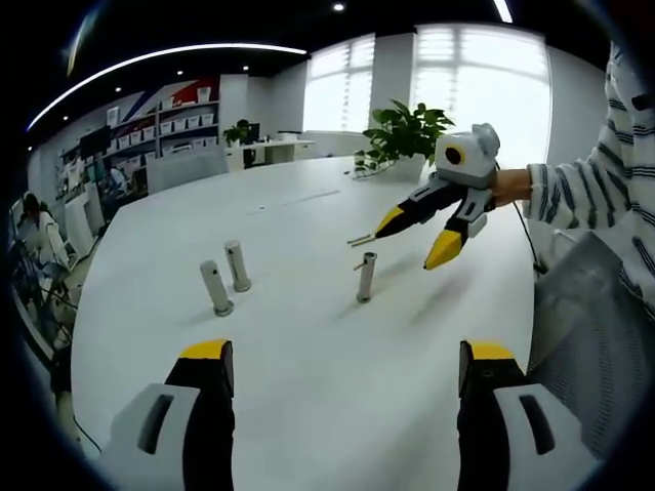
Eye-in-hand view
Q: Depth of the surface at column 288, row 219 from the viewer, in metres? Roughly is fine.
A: Approx. 0.45 m.
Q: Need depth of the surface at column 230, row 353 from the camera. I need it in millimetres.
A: Approx. 98 mm.
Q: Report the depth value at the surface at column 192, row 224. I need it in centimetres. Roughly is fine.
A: Approx. 43 cm.
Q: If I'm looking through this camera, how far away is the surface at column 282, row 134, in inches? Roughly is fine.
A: Approx. 132 in.
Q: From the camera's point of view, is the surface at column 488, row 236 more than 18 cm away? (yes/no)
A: Yes.
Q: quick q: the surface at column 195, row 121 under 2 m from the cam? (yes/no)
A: No.
